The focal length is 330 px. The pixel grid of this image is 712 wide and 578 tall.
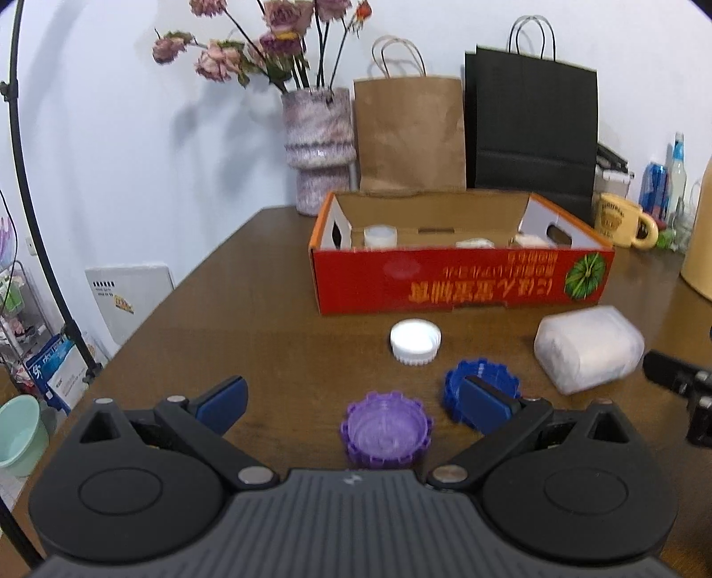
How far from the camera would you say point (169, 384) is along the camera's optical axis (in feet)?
0.793

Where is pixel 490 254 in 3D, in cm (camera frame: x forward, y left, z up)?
(27.9, -12.1, 3.8)

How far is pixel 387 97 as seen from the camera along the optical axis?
1.733 ft

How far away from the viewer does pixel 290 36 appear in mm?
362

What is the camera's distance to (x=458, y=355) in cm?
26.0

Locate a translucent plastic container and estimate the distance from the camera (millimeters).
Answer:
[588,354], 194 millimeters

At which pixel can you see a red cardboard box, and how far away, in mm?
(463, 280), 296 mm

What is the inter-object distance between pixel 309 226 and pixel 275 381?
1.166ft

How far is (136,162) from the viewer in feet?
2.235

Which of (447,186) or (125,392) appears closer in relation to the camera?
(125,392)

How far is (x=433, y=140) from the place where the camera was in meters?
0.540

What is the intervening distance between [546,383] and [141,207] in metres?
0.949

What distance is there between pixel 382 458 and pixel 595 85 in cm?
67.5

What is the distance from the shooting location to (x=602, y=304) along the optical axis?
308 millimetres

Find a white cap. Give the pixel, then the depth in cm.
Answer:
[415,341], 25.5 cm

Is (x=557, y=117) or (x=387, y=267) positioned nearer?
(x=387, y=267)

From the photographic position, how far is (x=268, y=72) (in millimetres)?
461

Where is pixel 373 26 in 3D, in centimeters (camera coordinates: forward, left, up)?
(48.9, -3.6, 52.8)

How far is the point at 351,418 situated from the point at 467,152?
0.545 metres

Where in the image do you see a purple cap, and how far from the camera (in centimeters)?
(386, 433), 18.3 centimeters

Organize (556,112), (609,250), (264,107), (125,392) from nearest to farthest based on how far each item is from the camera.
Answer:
(125,392), (609,250), (556,112), (264,107)

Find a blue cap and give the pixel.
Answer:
[486,371]
